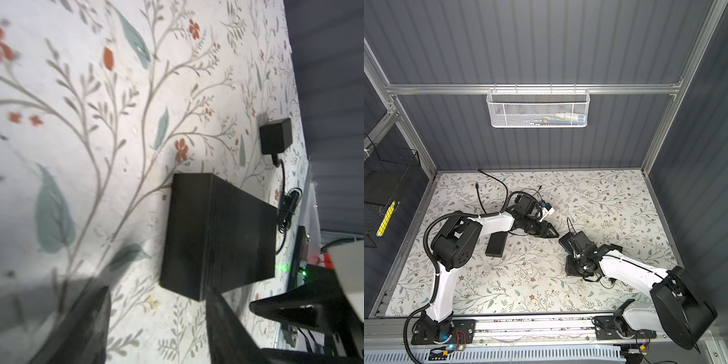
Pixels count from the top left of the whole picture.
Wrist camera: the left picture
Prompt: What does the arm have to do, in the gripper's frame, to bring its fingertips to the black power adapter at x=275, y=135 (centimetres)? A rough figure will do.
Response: right 15 centimeters / up 2 centimeters / forward 18 centimeters

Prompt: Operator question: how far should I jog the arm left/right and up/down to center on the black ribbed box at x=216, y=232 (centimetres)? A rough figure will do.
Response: right 4 centimeters / up 1 centimeter

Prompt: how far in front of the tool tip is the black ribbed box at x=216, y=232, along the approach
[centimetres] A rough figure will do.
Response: 3 centimeters

